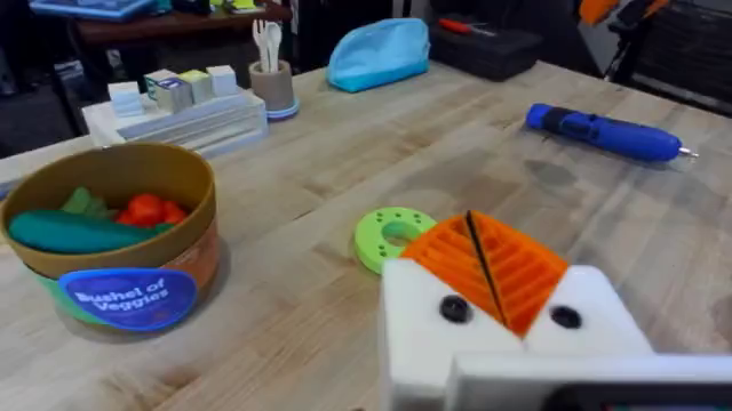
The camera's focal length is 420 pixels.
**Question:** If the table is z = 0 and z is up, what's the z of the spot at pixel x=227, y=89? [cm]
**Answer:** 6.0 cm

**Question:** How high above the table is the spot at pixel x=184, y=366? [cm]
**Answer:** 0.0 cm

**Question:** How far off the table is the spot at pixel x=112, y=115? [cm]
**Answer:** 5.2 cm

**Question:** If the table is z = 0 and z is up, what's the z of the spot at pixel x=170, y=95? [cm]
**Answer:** 7.3 cm

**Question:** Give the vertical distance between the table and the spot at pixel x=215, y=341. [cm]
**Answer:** 0.0 cm

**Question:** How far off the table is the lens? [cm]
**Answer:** 28.4 cm

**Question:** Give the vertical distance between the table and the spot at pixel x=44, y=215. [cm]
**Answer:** 10.7 cm

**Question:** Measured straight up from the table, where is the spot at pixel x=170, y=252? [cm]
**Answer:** 8.2 cm

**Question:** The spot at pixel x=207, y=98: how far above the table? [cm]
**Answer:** 5.5 cm

